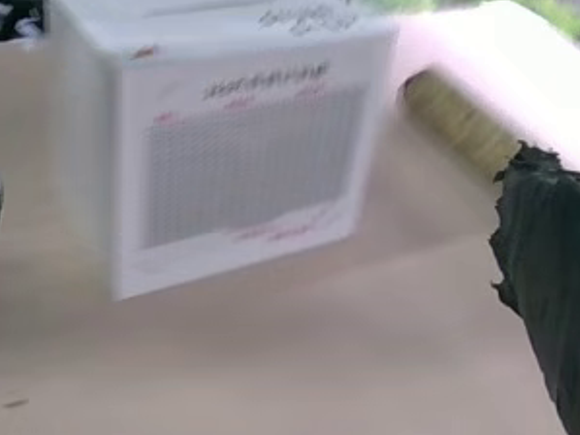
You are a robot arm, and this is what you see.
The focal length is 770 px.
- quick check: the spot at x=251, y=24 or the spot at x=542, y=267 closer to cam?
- The spot at x=542, y=267
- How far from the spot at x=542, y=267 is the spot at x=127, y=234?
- Approximately 0.318 m
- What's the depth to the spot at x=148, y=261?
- Approximately 0.408 m
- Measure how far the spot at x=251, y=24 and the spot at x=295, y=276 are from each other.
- Approximately 0.150 m
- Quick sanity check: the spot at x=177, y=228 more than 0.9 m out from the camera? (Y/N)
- N
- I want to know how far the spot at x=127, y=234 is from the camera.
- Approximately 0.393 m
